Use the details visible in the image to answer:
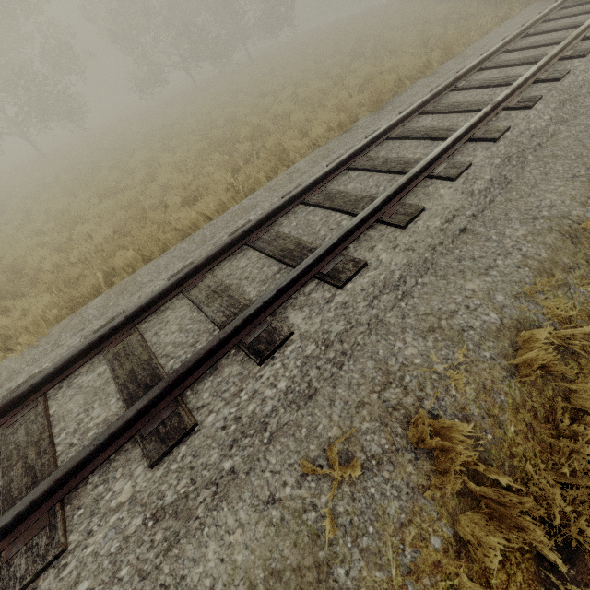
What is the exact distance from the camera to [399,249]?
352 centimetres

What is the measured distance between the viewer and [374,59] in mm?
12344

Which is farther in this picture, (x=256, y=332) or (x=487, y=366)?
(x=256, y=332)

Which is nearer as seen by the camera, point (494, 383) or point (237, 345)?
point (494, 383)

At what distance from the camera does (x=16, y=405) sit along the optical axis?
3426mm

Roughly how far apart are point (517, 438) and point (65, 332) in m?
5.95

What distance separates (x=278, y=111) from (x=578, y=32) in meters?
8.26

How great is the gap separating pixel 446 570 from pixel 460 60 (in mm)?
11804

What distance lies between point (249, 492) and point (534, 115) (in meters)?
6.63

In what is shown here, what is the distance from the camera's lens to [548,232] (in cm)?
321

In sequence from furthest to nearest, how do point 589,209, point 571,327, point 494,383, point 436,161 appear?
point 436,161 → point 589,209 → point 571,327 → point 494,383

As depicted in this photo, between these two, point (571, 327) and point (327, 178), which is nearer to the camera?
point (571, 327)

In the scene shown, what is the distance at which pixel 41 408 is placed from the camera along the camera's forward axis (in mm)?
3342

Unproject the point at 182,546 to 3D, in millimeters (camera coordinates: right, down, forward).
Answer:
(-825, 1849, 2172)

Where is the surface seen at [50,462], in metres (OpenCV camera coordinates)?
(-2.32, 1.58, 2.79)

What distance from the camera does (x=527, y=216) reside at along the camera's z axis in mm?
3463

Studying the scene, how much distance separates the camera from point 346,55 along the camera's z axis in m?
16.3

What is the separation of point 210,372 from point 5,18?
32.5 m

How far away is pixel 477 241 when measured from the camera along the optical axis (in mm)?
3420

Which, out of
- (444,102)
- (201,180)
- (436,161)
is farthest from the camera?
(201,180)

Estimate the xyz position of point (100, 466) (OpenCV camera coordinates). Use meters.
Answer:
(-1.72, 1.51, 2.61)

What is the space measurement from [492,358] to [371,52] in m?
17.6
